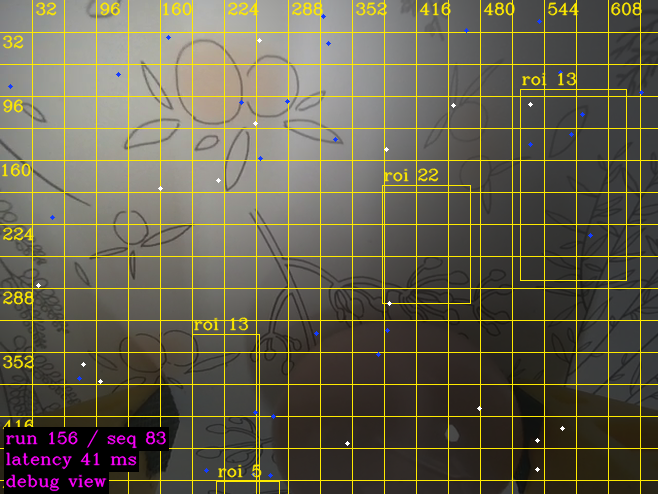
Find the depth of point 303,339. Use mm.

about 85mm

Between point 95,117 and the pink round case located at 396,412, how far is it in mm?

about 73mm

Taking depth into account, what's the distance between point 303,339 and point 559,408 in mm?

about 51mm

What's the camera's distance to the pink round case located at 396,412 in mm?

about 72mm

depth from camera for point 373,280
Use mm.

about 80mm

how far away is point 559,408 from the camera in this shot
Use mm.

about 74mm

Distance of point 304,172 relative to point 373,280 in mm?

about 25mm

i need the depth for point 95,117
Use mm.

about 66mm

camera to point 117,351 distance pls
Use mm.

about 86mm

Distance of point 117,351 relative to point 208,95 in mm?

about 58mm

